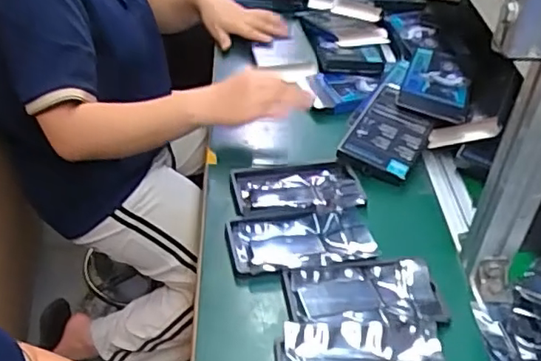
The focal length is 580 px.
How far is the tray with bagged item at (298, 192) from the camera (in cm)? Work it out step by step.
Edge pixels: (231, 193), (360, 182)
Physical span ≈ 16.5 cm
Span in the image = √((360 - 231)² + (193 - 182)²) = 129 px
Depth = focal length × physical span / span in the image = 580 × 16.5 / 129 = 74.2 cm
